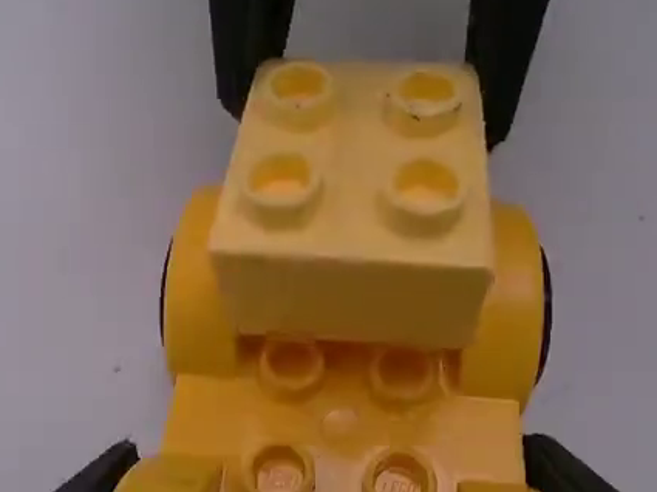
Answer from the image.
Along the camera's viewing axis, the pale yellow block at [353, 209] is 7.2 centimetres out.
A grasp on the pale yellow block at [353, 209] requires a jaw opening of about 3.3 centimetres.
